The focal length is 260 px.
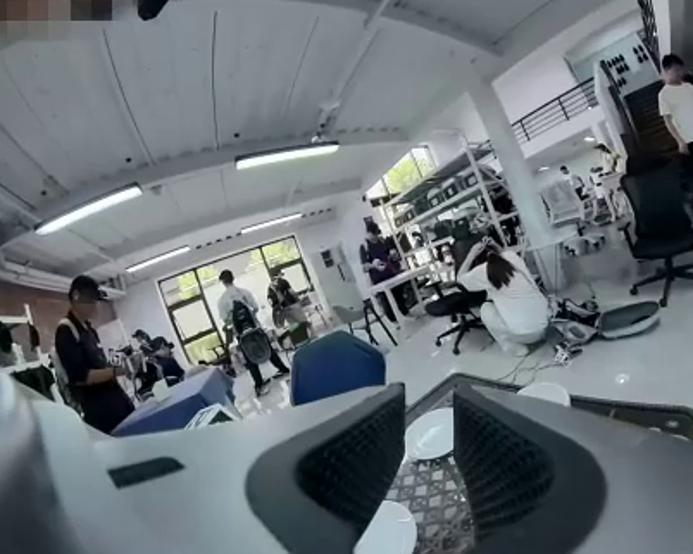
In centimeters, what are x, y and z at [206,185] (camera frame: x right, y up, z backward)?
(-200.8, 121.2, -354.8)

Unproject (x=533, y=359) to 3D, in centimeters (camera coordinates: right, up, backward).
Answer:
(124.6, -61.0, -144.4)

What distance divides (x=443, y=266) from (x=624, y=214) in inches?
127.30

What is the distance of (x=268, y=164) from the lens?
142.07 inches

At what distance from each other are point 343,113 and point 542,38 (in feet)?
7.858

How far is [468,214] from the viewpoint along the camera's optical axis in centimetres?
280.0

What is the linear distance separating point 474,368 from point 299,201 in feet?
13.906

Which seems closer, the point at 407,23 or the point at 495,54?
the point at 407,23

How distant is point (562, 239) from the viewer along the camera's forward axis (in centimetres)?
165.8

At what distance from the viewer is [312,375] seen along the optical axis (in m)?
1.153

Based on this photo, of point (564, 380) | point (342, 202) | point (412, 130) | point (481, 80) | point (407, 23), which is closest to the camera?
point (564, 380)

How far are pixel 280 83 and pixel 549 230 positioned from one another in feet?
10.264

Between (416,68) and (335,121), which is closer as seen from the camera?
(416,68)

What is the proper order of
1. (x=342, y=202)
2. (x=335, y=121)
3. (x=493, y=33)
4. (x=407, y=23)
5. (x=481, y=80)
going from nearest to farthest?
(x=407, y=23)
(x=493, y=33)
(x=481, y=80)
(x=335, y=121)
(x=342, y=202)

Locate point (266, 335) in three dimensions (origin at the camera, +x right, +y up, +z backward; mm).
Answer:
(-1123, -801, -3715)

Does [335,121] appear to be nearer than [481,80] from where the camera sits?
No

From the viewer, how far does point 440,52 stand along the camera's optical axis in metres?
2.029

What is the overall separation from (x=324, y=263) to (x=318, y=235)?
0.614 metres

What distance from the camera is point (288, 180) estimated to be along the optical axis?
4349mm

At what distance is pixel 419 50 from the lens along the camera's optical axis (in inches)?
78.52

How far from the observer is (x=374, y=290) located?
354.1 centimetres

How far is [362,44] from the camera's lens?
176.2cm

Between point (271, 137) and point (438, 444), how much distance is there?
3415 millimetres
